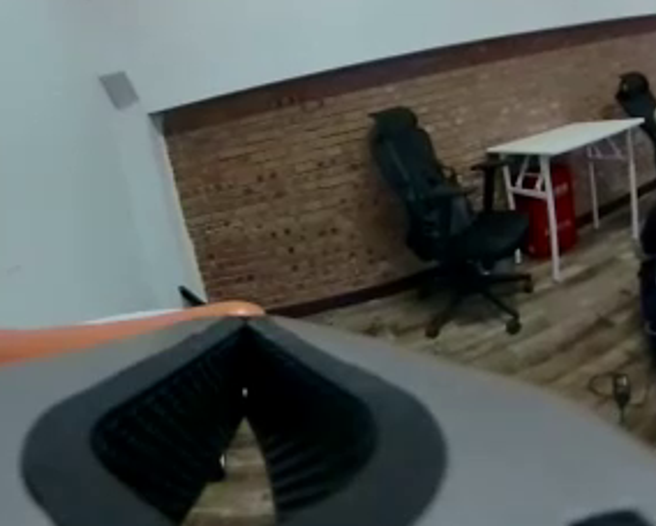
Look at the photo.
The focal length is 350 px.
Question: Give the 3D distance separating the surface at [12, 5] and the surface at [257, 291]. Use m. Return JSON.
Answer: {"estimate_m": 1.95}

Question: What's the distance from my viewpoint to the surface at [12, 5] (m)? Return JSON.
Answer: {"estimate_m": 0.65}

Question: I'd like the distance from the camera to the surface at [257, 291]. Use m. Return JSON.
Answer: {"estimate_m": 2.20}

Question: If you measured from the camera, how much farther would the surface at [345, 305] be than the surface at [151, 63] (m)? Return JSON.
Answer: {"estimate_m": 0.81}

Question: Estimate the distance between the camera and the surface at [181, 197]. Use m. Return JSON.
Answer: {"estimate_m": 1.93}

